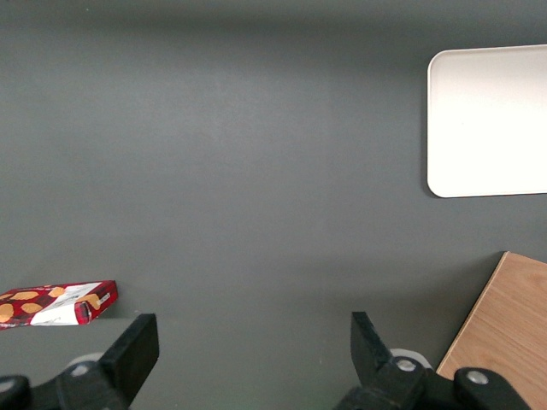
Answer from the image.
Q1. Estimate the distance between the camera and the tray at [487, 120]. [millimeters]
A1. It's 607 millimetres away.

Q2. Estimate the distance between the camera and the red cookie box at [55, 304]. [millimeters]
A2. It's 593 millimetres away.

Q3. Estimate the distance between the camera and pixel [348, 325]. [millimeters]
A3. It's 667 millimetres away.

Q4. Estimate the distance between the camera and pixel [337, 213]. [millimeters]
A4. It's 639 millimetres away.

